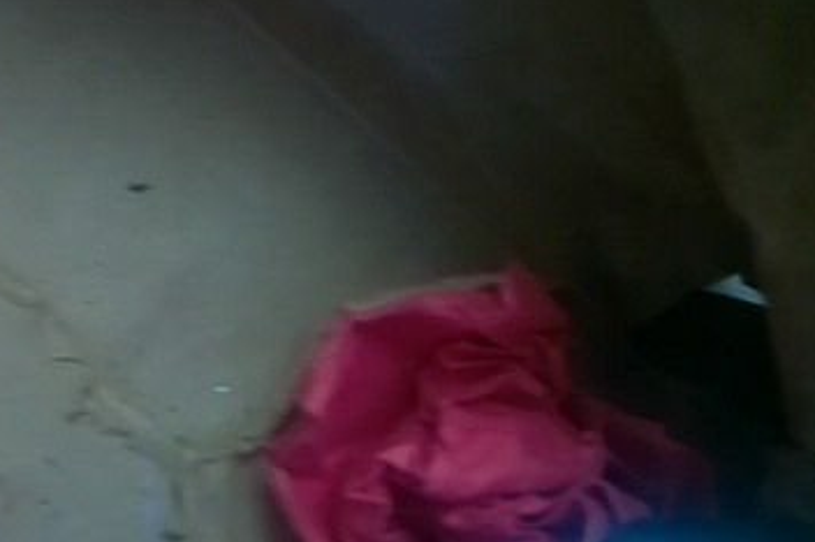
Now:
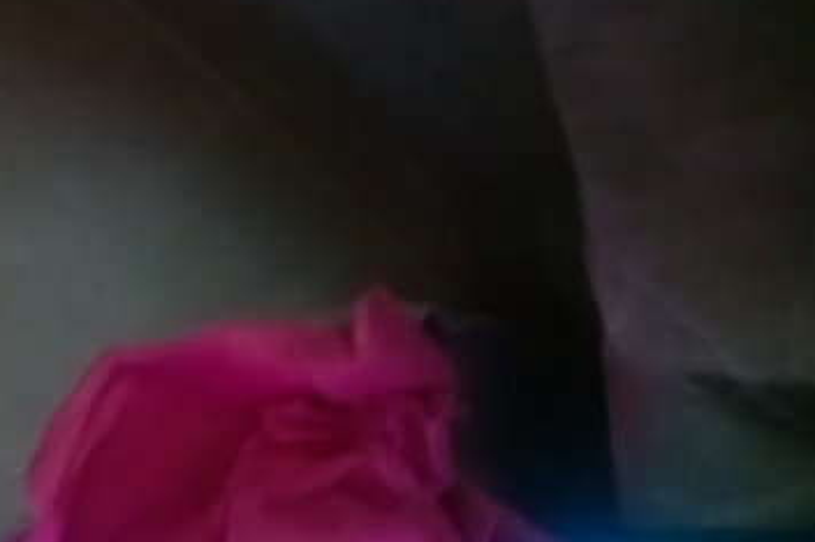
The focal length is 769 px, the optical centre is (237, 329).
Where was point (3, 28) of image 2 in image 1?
[196, 74]
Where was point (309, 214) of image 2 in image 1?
[420, 205]
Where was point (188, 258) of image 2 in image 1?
[332, 239]
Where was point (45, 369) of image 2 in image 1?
[233, 320]
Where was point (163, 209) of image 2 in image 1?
[313, 203]
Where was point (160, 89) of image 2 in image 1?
[309, 115]
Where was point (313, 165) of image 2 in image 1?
[422, 169]
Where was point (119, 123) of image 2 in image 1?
[280, 141]
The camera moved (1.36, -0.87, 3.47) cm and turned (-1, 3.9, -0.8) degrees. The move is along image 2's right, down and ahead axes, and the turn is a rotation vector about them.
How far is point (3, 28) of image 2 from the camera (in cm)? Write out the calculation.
Match in image 1: (196, 74)
Lens distortion: small
With the camera's turn undone = (196, 74) rotated by (1, -3.9, 0.8) degrees = (147, 57)
Parallax in x = 147 - 3 = 144 px
Pixels from centre = 147 - 237 = -90 px
Depth = (focal length * move right - pixels from centre * move ahead) / parallax = (769 * 1.36 - (-90) * 3.47) / 144 = (1045.84 - (-312.3)) / 144 = 1358.14 / 144 = 9.4 cm
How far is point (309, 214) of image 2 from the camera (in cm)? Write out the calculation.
Match in image 1: (420, 205)
Lens distortion: small
With the camera's turn undone = (420, 205) rotated by (1, -3.9, 0.8) degrees = (368, 195)
Parallax in x = 368 - 309 = 59 px
Pixels from centre = 368 - 237 = 131 px
Depth = (focal length * move right - pixels from centre * move ahead) / parallax = (769 * 1.36 - 131 * 3.47) / 59 = (1045.84 - 454.57) / 59 = 591.27 / 59 = 10.0 cm
